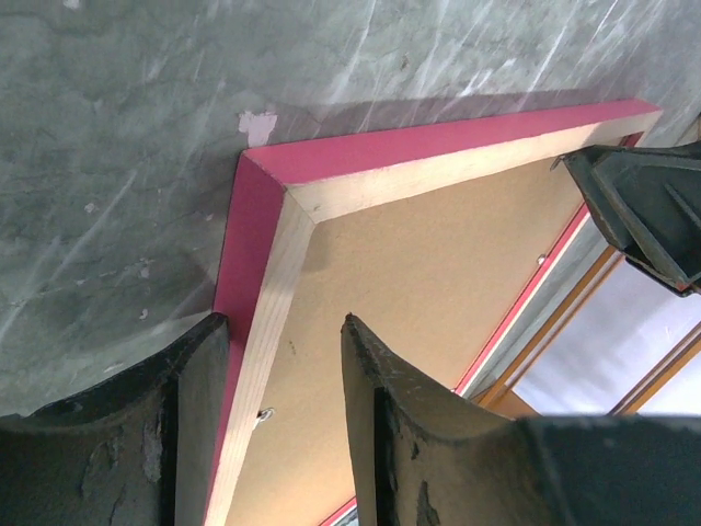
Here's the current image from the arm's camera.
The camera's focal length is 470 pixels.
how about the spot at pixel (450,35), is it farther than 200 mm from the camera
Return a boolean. false
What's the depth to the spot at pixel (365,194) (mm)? ~140 mm
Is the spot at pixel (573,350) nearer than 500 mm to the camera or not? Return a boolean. false
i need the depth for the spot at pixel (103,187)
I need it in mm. ~99 mm
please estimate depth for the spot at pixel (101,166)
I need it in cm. ~9.5 cm
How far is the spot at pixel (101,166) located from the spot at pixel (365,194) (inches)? ~2.8 in
